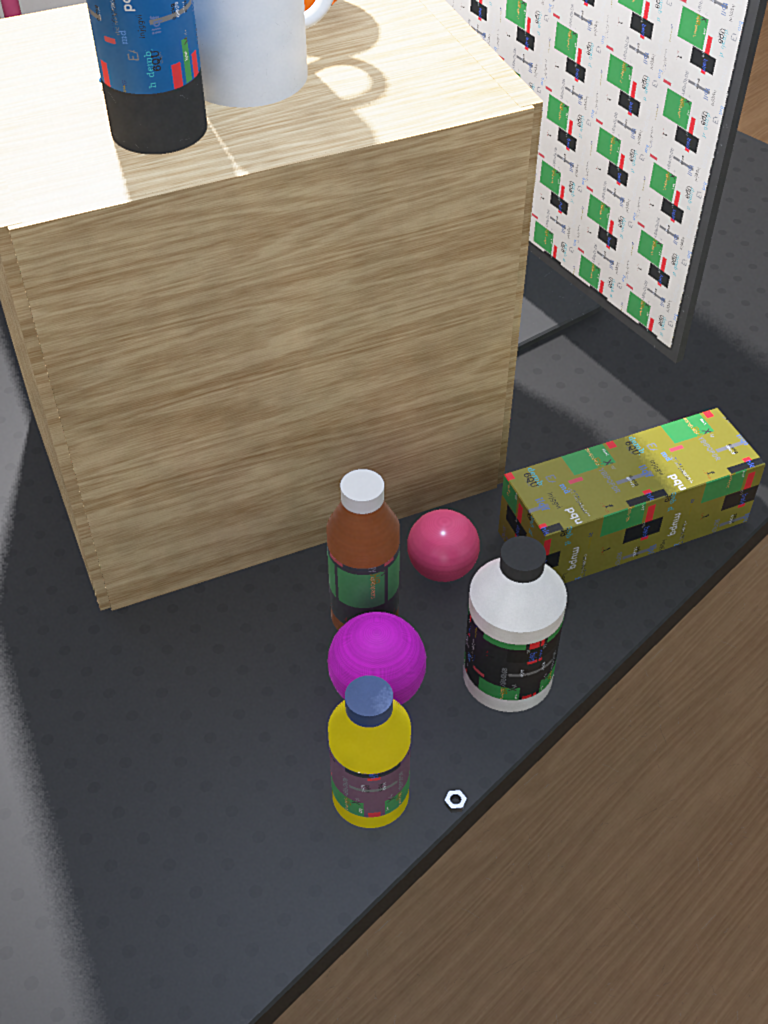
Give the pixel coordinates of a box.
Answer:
[633,494]

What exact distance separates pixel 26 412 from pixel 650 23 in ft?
2.02

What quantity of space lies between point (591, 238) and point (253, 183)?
40.3 cm

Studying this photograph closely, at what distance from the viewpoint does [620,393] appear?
112.8 centimetres

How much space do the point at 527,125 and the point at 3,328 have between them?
0.61 m

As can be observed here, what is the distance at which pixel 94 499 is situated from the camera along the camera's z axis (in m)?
0.87

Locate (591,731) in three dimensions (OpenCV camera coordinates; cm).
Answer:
(30.1, 31.8, 179.6)

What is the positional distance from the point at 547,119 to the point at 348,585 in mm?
435

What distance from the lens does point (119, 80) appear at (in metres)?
0.72

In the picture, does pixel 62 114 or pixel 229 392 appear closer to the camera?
pixel 62 114

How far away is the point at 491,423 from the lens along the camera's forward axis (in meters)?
0.99

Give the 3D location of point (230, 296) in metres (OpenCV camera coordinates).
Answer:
(-0.099, -0.138, 0.795)

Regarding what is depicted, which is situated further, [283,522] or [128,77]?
[283,522]

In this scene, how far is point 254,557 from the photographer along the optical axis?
3.238 ft

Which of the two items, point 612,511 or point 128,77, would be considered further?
point 612,511

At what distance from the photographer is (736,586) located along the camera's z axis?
1.97 metres

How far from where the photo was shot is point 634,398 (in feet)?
3.69

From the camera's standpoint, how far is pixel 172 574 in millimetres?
962
